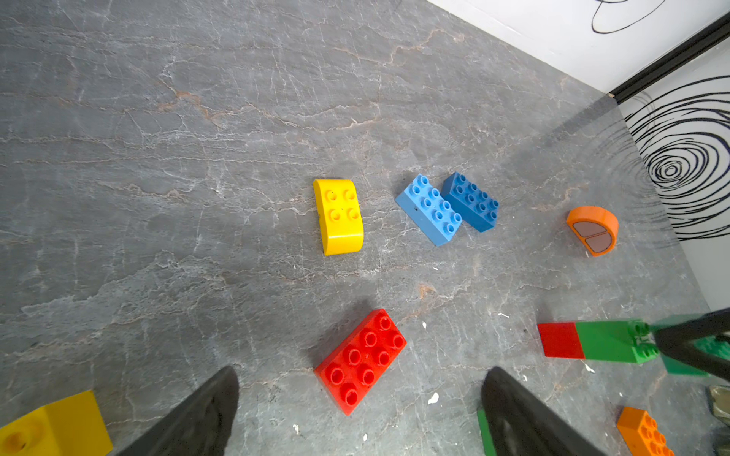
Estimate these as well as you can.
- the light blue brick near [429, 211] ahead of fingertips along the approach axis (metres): 0.17
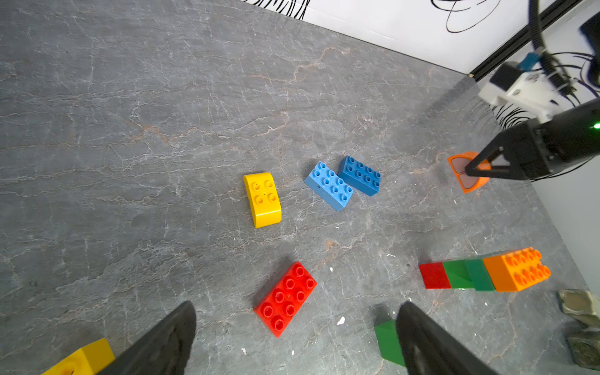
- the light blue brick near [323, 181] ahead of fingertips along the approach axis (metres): 0.19
